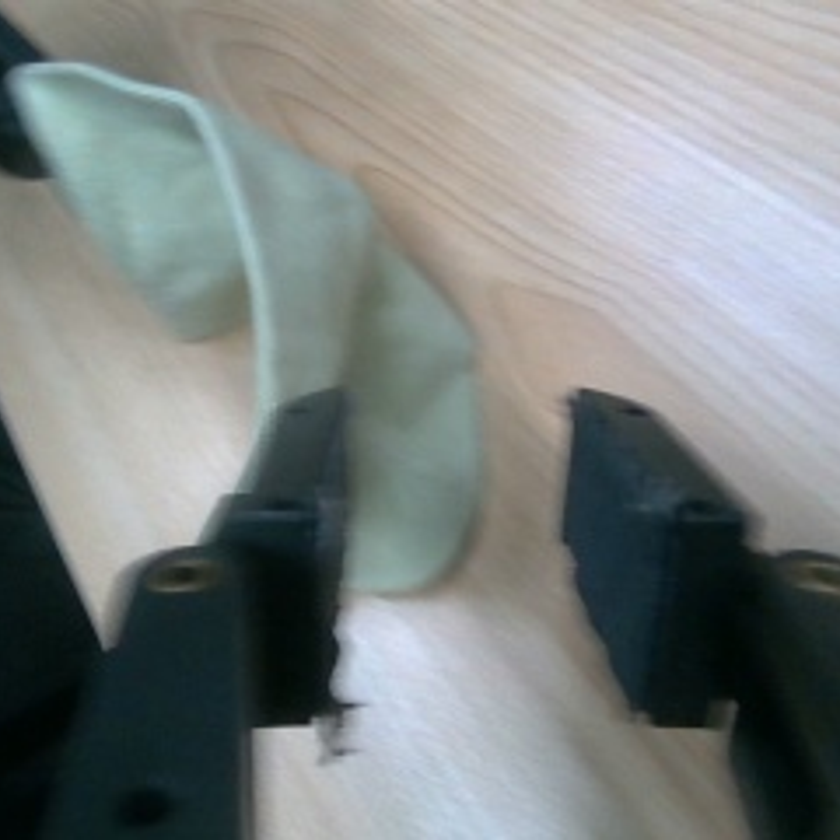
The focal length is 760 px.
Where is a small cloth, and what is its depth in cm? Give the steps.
Position in the image: (365, 320)
Endpoints: (131, 82), (463, 532)
Size in the image = sqrt((463 - 131)^2 + (532 - 82)^2) = 559 px
Real size ≈ 12.2 cm
Depth = focal length * real size / size in the image = 760 * 12.2 / 559 = 16.6 cm
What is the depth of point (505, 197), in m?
0.19
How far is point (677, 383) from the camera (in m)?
0.15
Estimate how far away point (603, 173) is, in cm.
17.9
